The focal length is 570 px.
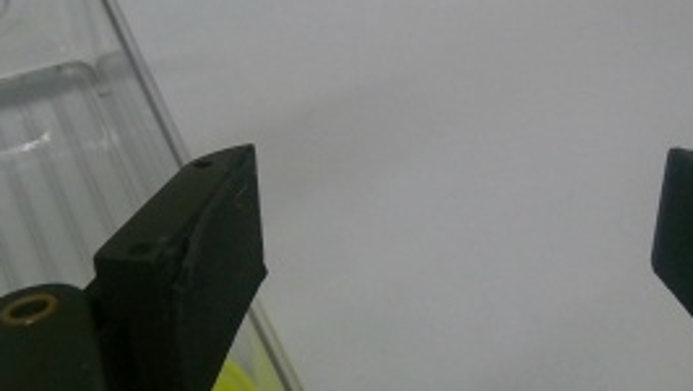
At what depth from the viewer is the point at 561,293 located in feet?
0.745

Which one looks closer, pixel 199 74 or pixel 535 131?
pixel 199 74

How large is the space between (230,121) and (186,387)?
0.165m

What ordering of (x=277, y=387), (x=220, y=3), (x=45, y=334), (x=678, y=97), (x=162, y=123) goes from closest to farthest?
(x=45, y=334) < (x=277, y=387) < (x=162, y=123) < (x=220, y=3) < (x=678, y=97)

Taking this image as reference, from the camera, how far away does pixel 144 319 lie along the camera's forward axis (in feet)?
0.226

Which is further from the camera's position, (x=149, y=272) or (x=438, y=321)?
(x=438, y=321)

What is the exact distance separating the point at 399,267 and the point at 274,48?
107mm

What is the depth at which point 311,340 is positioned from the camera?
7.90 inches

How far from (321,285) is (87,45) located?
5.08 inches

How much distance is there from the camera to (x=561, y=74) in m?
0.273

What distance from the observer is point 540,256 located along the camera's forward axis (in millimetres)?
231

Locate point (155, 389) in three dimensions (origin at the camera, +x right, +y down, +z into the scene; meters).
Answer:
(-0.023, 0.024, 0.072)

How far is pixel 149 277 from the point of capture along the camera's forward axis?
6.7cm

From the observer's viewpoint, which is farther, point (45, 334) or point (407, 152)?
point (407, 152)

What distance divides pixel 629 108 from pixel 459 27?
0.317 ft

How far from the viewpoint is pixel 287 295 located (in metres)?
0.205

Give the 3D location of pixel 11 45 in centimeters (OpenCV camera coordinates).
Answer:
(-12.3, -5.6, 21.9)

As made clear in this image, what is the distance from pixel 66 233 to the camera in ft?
0.651

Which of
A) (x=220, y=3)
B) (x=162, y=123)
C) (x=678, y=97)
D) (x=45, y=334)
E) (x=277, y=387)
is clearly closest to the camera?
(x=45, y=334)

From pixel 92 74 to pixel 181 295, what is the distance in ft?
0.588

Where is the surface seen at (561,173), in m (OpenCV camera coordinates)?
(0.098, -0.010, 0.250)

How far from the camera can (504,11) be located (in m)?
0.281

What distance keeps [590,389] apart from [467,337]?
0.054m
